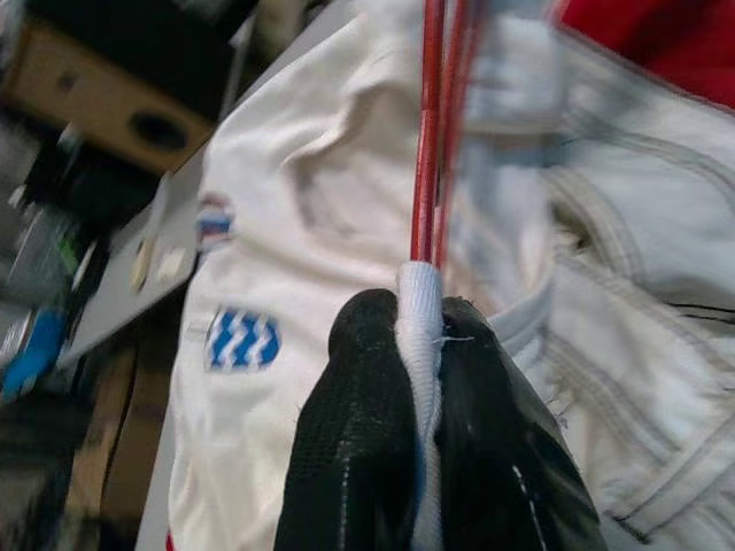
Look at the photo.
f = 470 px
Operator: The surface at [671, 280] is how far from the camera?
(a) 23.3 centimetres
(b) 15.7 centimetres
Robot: b
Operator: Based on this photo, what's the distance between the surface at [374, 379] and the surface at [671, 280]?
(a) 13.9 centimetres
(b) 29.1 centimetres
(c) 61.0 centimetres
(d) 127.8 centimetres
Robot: a
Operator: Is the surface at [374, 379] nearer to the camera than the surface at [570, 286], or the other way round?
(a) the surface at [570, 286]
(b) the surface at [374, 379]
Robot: b
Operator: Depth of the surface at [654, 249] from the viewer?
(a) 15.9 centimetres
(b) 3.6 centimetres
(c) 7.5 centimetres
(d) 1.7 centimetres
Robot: a
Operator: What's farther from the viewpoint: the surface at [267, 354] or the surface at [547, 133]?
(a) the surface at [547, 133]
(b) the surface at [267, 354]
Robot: b
